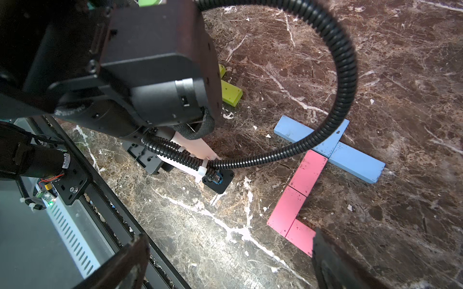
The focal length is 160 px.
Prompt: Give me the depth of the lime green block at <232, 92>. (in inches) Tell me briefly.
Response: The lime green block at <232, 92> appears at a camera distance of 12.0 in.

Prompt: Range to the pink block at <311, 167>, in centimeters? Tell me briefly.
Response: Along the camera's viewing axis, the pink block at <311, 167> is 23.7 cm out.

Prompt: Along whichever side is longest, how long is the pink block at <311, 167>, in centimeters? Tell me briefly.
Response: The maximum extent of the pink block at <311, 167> is roughly 6.0 cm.

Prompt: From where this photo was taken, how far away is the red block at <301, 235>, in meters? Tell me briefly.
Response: The range from the camera to the red block at <301, 235> is 0.218 m.

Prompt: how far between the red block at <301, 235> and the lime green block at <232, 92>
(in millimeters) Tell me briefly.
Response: From the red block at <301, 235> to the lime green block at <232, 92> it is 241 mm.

